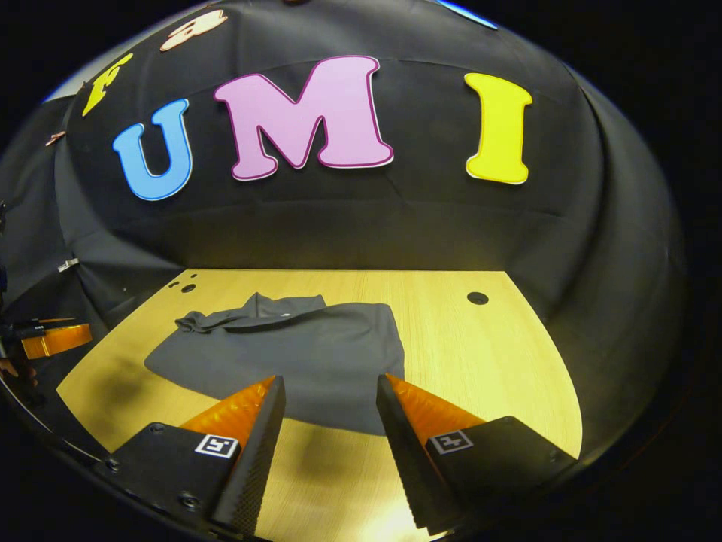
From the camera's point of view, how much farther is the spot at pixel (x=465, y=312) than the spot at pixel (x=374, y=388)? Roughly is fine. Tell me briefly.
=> 0.16m.
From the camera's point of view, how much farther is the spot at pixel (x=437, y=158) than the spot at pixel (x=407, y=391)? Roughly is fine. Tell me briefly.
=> 0.30m.
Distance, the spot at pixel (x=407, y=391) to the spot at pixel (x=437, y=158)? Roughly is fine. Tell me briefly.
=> I get 0.47m.
